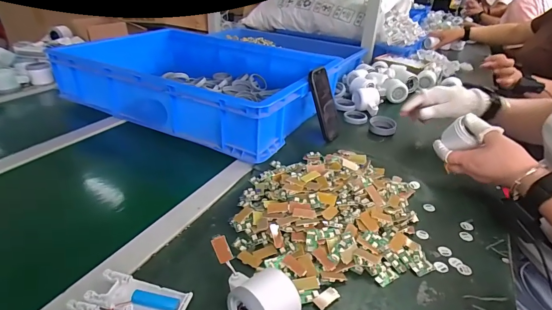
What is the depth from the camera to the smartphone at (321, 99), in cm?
70.5
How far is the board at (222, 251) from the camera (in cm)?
35.9
